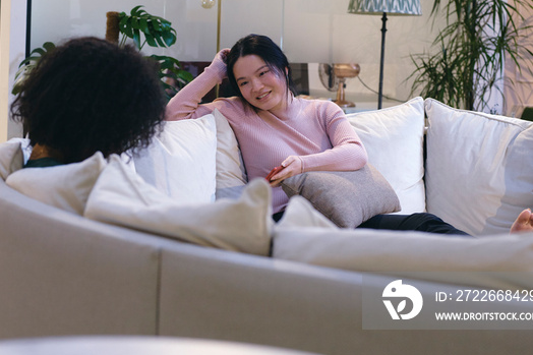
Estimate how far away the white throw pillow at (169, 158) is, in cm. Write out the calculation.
Edge pixels: (185, 119), (185, 202)
Actual size ≈ 25.3 cm
Apparent size = 202 − 119 = 83 px
Focal length ≈ 840 px
Depth = focal length × actual size ÷ apparent size = 840 × 25.3 ÷ 83 = 256.0 cm
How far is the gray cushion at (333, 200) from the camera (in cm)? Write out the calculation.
Edge pixels: (288, 197), (390, 185)
Actual size ≈ 32.4 cm
Apparent size = √((390 − 288)² + (197 − 185)²) = 103 px
Depth = focal length × actual size ÷ apparent size = 840 × 32.4 ÷ 103 = 264.2 cm
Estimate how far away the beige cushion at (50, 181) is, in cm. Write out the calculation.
Edge pixels: (5, 180), (97, 180)
Actual size ≈ 18.2 cm
Apparent size = 97 − 5 = 92 px
Depth = focal length × actual size ÷ apparent size = 840 × 18.2 ÷ 92 = 166.2 cm
